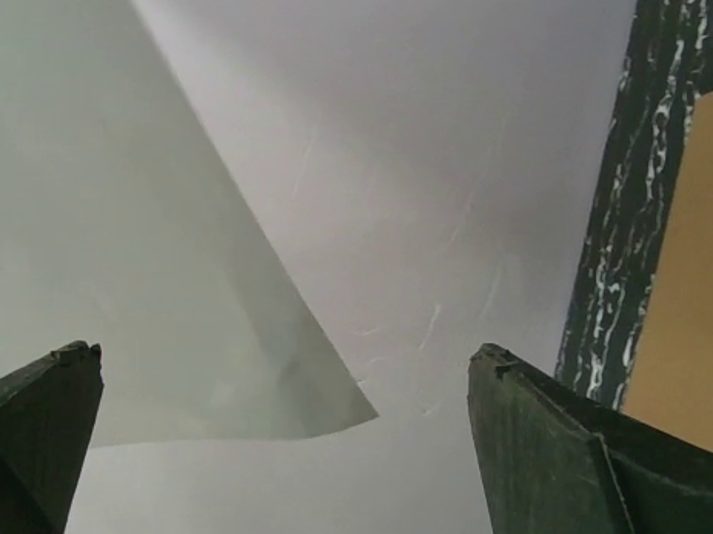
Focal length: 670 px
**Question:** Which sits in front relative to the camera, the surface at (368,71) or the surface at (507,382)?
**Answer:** surface at (507,382)

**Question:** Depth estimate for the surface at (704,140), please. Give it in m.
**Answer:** 0.565

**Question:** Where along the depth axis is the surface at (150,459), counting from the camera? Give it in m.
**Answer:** 0.742

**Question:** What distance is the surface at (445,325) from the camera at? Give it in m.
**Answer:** 0.767

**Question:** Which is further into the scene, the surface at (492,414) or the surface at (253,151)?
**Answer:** surface at (253,151)

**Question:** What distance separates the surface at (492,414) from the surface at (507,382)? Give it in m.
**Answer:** 0.013

